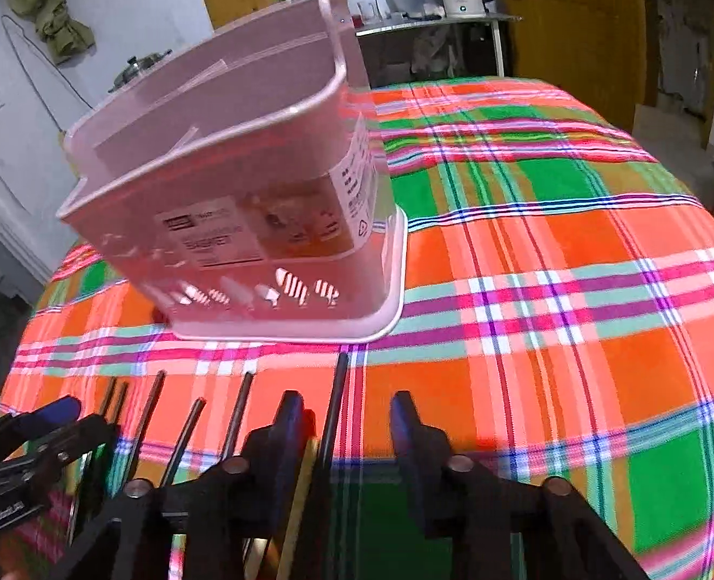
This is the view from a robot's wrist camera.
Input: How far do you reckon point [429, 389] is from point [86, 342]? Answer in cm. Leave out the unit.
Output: 27.3
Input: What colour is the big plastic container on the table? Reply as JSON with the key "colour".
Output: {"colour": "pink"}
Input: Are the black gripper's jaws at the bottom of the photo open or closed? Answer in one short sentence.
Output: The gripper is open, with a gap between its two jaws.
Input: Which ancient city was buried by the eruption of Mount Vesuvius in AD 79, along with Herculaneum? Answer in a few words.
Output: Pompeii
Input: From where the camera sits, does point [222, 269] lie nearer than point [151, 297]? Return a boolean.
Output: true
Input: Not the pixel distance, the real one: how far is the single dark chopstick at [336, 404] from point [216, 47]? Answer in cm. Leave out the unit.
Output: 18.9
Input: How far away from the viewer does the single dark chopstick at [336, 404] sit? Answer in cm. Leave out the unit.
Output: 13.6
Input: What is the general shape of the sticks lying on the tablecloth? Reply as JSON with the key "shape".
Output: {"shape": "long and thin"}
